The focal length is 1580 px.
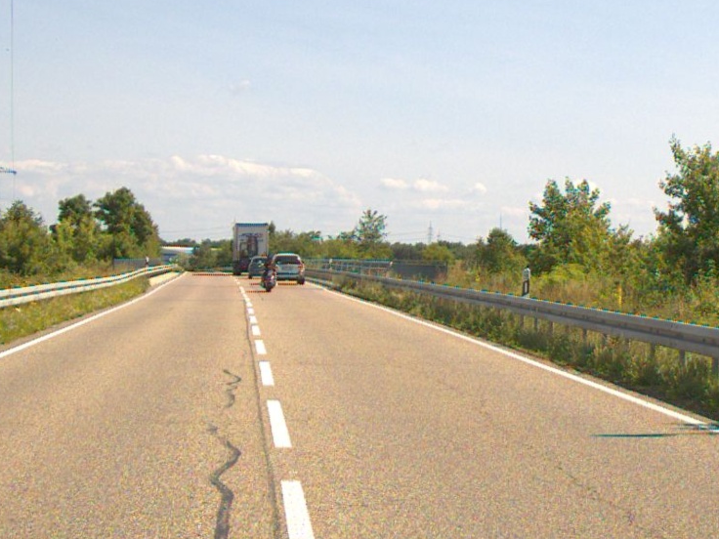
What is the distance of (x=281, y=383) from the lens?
19.0 meters

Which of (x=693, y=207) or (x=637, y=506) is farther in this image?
(x=693, y=207)

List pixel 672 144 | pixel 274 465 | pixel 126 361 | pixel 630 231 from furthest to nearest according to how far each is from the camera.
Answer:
pixel 630 231, pixel 672 144, pixel 126 361, pixel 274 465

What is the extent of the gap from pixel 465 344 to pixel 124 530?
1853 cm

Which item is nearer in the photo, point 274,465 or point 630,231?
point 274,465

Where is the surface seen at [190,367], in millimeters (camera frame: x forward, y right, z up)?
(21493, -2286, -1262)

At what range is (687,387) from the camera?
1647 centimetres

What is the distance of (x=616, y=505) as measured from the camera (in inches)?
383

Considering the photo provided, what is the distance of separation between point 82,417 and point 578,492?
5990mm

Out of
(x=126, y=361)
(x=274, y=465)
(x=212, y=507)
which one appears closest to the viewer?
(x=212, y=507)

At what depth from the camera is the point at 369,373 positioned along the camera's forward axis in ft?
67.1

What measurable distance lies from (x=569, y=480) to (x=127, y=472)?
3088 millimetres

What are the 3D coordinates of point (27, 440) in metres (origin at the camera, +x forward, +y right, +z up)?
(12.79, -2.66, -1.31)

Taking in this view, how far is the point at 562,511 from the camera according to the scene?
9533 millimetres

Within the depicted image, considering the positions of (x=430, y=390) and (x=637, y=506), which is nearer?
(x=637, y=506)

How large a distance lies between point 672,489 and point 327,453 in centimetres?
299

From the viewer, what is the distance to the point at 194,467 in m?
11.4

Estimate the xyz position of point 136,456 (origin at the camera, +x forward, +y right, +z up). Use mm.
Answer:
(11982, -1679, -1343)

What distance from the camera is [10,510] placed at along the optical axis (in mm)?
9429

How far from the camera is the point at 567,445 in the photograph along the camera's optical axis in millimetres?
12787

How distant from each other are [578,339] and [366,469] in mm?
12795

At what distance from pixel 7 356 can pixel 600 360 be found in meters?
8.77

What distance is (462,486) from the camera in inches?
415
